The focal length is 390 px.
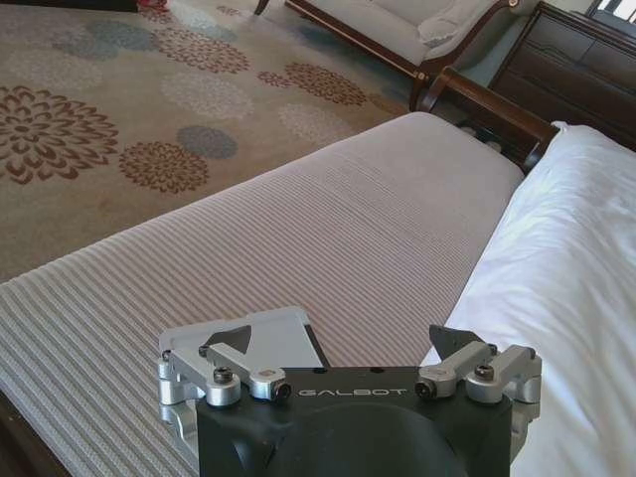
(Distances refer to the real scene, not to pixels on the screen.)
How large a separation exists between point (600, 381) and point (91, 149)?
1488mm

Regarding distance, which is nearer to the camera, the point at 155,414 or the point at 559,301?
the point at 155,414

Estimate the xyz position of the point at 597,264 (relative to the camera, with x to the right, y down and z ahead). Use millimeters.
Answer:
(433, 33, 603)

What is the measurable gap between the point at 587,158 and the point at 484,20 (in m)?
1.70

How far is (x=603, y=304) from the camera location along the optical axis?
20.43 inches

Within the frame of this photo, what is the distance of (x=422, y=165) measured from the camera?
1.06 meters

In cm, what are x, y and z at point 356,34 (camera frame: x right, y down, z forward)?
(26.8, -150.7, 280.8)

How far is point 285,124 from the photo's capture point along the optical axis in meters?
1.96

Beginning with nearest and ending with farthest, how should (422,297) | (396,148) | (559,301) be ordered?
(559,301) → (422,297) → (396,148)

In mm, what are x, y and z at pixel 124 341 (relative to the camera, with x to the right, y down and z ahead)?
(-220, 111, 442)

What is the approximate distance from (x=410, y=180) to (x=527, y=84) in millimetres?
2113

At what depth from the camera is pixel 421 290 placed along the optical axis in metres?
0.68

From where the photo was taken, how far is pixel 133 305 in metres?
0.48

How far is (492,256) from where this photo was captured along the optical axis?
0.74m

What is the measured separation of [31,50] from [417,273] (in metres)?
1.86

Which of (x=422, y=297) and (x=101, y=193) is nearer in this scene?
(x=422, y=297)

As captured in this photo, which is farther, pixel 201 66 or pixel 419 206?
pixel 201 66

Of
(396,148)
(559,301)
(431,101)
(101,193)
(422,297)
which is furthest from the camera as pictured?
(431,101)

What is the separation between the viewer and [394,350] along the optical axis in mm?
562

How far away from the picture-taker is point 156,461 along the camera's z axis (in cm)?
36.7

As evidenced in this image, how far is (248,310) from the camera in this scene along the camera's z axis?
52.6cm

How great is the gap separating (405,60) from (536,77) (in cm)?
83.7

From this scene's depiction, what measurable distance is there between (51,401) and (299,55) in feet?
9.31
